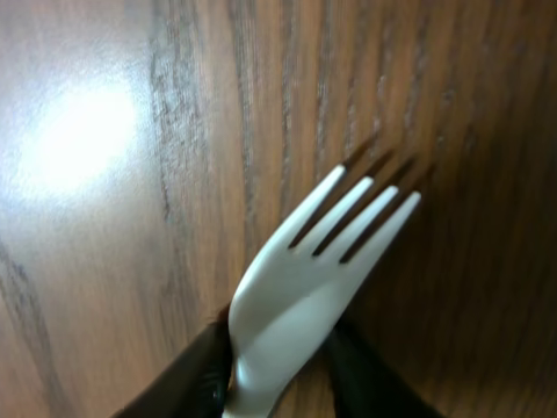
Query: Please determine how far apart the spot at x=448, y=369 and the spot at x=78, y=362 are.
Options: 49 mm | 24 mm | 100 mm
Result: 100 mm
Query: Between the spot at x=506, y=316 and the spot at x=315, y=193, what's the distance?
Options: 57 mm | 34 mm
Result: 57 mm
Query: From this vantage point, how far off is the spot at x=78, y=362?
Options: 199 mm | 103 mm
Result: 103 mm
